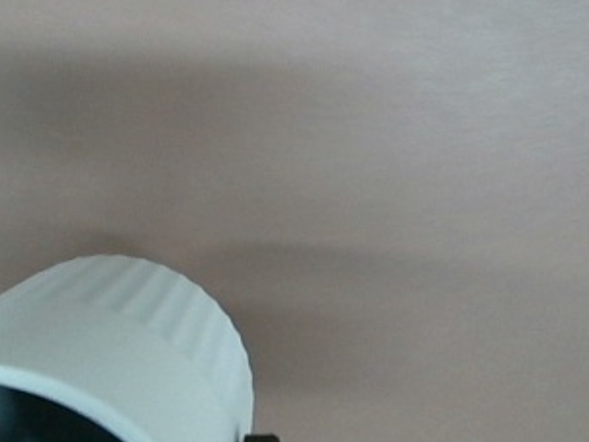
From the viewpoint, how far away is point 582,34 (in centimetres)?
22.5

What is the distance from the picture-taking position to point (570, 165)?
0.765ft

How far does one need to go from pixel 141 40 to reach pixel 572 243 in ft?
0.483

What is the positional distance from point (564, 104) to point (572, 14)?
0.027 metres

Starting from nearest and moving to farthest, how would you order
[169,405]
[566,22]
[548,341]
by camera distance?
1. [169,405]
2. [566,22]
3. [548,341]

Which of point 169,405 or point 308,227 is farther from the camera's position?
point 308,227

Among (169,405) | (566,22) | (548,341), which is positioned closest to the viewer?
(169,405)

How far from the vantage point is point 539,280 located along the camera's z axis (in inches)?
9.48

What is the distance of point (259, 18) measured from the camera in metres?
0.225

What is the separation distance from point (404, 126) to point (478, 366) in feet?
0.269

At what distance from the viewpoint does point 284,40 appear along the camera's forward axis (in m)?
0.226

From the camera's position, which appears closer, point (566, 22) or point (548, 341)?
point (566, 22)

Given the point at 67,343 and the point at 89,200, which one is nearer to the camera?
the point at 67,343

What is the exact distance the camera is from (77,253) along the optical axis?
0.240 metres

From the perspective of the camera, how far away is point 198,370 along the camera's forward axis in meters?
0.163

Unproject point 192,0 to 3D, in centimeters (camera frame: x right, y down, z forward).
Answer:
(-3.0, -6.6, 22.4)

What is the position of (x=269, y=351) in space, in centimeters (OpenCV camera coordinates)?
(-0.8, 4.2, 24.6)

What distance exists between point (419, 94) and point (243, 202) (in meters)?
0.063

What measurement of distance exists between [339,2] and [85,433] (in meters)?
0.144

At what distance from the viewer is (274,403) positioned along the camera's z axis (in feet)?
0.820

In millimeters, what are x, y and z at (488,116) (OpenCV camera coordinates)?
(59, -32, 230)

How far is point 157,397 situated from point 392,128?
125 mm

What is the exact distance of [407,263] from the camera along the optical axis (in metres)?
0.240
